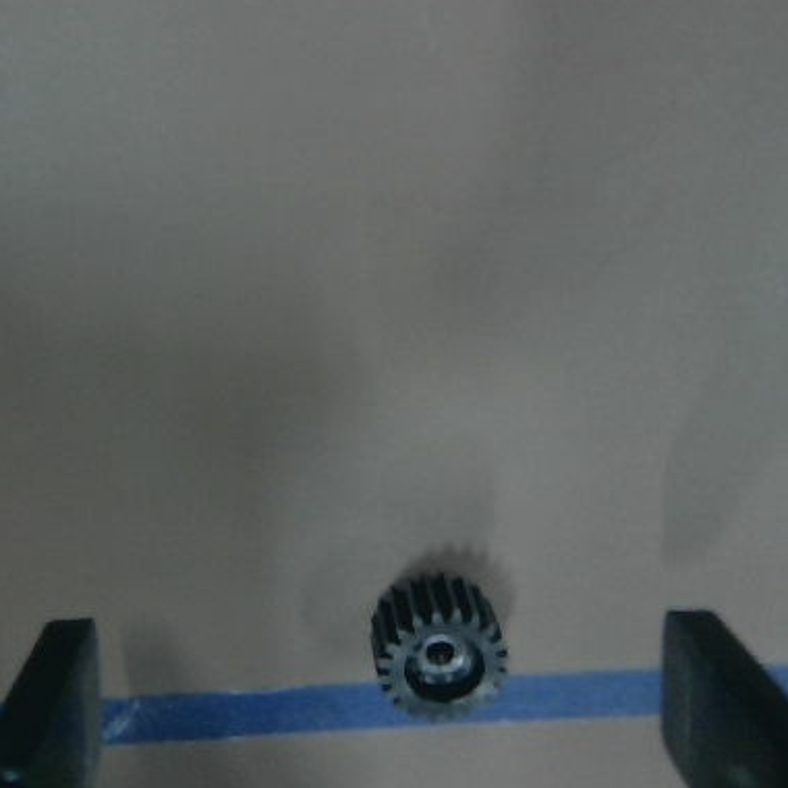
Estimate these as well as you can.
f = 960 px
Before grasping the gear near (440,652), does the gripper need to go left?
No
